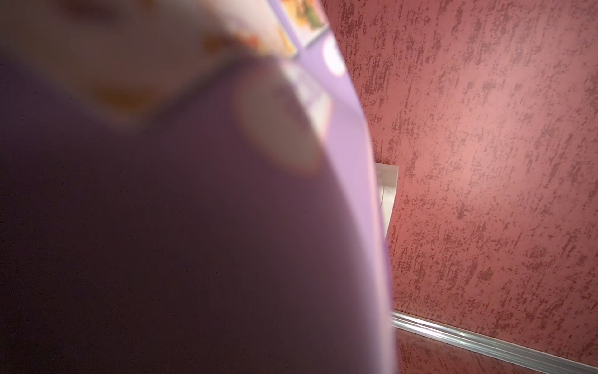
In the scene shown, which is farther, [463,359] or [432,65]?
[463,359]

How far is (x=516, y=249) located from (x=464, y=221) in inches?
5.36

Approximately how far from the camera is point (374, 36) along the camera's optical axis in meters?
0.507

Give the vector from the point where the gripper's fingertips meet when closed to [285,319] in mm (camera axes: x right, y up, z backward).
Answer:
(-3, 21, 46)

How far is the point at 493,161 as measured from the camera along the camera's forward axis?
1.641ft

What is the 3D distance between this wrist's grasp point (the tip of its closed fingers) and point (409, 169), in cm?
56.2

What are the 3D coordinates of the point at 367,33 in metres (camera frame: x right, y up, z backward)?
(0.177, 0.339, -0.509)

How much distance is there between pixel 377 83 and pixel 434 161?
0.234 meters

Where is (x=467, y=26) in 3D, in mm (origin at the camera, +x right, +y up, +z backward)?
(372, 315, -451)

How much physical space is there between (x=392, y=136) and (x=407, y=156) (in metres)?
0.063

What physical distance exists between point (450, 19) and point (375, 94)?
0.197m

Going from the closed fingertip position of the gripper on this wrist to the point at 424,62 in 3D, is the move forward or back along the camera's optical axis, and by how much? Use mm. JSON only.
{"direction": "forward", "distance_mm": 395}

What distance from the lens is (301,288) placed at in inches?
2.09

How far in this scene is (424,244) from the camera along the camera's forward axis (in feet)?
1.977

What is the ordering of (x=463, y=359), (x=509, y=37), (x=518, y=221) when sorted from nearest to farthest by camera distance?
(x=509, y=37) → (x=518, y=221) → (x=463, y=359)

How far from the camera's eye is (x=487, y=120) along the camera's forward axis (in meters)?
0.483

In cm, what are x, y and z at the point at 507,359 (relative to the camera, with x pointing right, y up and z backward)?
(60.2, -46.6, -59.3)

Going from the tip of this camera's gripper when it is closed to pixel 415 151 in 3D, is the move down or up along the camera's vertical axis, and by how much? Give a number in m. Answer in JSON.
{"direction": "up", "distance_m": 0.127}

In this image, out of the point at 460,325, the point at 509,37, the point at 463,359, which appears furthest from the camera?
the point at 460,325

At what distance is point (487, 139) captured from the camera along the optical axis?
0.492 m

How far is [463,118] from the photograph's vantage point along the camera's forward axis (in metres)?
0.495

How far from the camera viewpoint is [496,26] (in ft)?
1.435

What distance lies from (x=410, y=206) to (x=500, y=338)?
1.509ft

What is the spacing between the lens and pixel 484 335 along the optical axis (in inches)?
24.54

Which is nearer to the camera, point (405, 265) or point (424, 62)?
point (424, 62)

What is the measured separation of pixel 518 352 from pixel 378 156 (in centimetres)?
65.6

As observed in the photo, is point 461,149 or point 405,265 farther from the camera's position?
point 405,265
